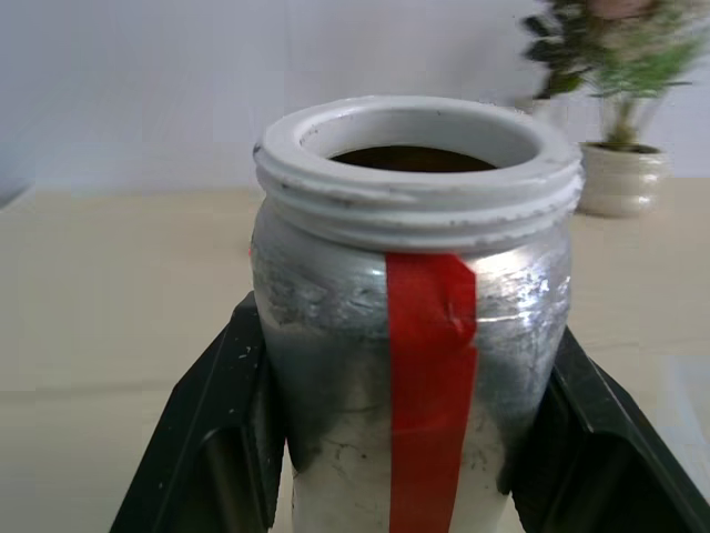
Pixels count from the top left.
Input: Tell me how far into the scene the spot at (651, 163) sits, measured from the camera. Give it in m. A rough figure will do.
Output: 0.48 m from the camera.
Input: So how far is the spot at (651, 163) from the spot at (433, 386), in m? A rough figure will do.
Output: Around 0.55 m.
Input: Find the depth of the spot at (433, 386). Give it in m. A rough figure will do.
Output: Roughly 0.06 m from the viewpoint.
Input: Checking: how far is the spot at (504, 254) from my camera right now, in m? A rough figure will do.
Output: Looks like 0.06 m.
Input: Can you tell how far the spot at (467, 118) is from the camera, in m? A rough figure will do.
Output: 0.07 m or so.
